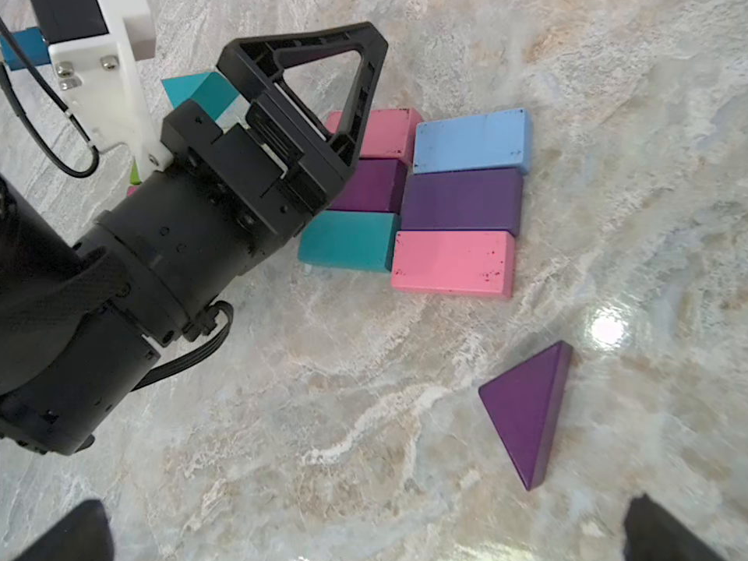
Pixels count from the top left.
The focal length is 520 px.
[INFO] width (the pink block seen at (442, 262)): 30 millimetres.
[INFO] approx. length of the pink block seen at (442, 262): 63 millimetres.
